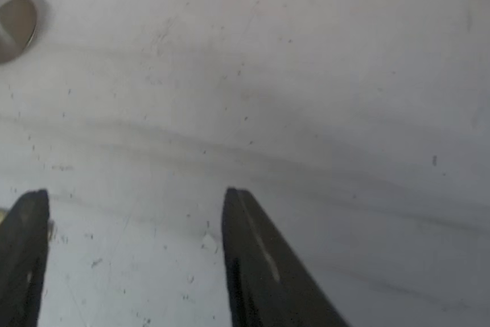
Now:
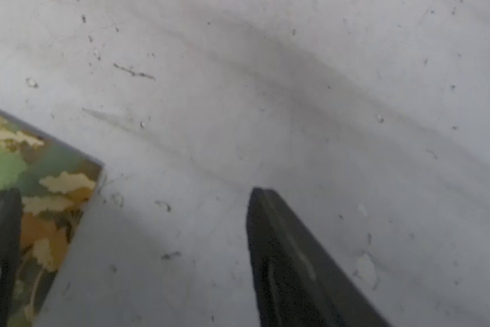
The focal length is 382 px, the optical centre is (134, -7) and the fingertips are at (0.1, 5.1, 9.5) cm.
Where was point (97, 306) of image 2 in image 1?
[63, 299]
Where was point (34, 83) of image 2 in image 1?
[14, 189]
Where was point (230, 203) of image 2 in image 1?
[124, 225]
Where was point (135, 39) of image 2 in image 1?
[61, 150]
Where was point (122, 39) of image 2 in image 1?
[54, 152]
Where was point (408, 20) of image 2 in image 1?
[211, 87]
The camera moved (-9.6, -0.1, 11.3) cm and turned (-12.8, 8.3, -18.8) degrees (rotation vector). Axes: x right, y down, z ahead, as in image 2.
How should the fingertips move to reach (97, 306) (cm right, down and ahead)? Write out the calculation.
Match in image 1: (63, 299)
Lens distortion: small
Corrected for the turn = (63, 299) rotated by (12.8, -8.3, 18.8) degrees = (-58, 148)
Parallax in y = 148 − 306 = -158 px
Pixels from centre = 148 − (-7) = 155 px
Depth = (focal length × move down − pixels from centre × move ahead) / parallax = (382 × (-0.1) − 155 × 11.3) / (-158) = (-38.2 − 1751.5) / (-158) = -1789.7 / (-158) = 11.3 cm
Right of the camera ≈ -1.1 cm
Down from the camera ≈ 8.7 cm
Offset = (right, down, depth) − fingertips = (-1.1, 8.7, 11.3) − (0.1, 5.1, 9.5) = (-1.2, 3.6, 1.8) cm
Would closing now pinch that exact spot? no
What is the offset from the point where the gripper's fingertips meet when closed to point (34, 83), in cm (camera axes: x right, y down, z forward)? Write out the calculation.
Match in image 1: (14, 189)
Lens distortion: small
Corrected for the turn = (14, 189) rotated by (12.8, -8.3, 18.8) degrees = (-82, 45)
Parallax in x = -82 − 34 = -116 px
Pixels from centre = -82 − 134 = -216 px
Depth = (focal length × move right − pixels from centre × move ahead) / parallax = (382 × (-9.6) − (-216) × 11.3) / (-116) = (-3667.2 − (-2440.8)) / (-116) = -1226.4 / (-116) = 10.6 cm
Right of the camera ≈ -2.8 cm
Down from the camera ≈ 2.3 cm
Offset = (right, down, depth) − fingertips = (-2.8, 2.3, 10.6) − (0.1, 5.1, 9.5) = (-2.9, -2.8, 1.1) cm
Would closing now pinch that exact spot? no
